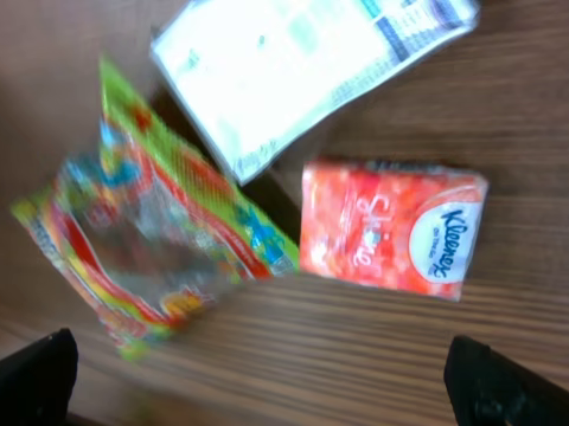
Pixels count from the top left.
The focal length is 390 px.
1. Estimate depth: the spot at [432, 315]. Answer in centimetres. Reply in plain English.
From where the picture was taken, the spot at [432, 315] is about 20.6 centimetres away.
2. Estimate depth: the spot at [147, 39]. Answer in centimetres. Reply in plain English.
From where the picture was taken, the spot at [147, 39] is about 19.8 centimetres away.
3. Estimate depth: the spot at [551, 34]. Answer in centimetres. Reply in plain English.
From where the picture was taken, the spot at [551, 34] is about 14.6 centimetres away.
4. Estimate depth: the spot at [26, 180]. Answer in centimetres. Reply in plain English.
From where the picture was taken, the spot at [26, 180] is about 27.2 centimetres away.
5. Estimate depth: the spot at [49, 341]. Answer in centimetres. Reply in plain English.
From where the picture was taken, the spot at [49, 341] is about 8.2 centimetres away.
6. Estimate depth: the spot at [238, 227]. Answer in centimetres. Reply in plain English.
From where the picture was taken, the spot at [238, 227] is about 20.3 centimetres away.
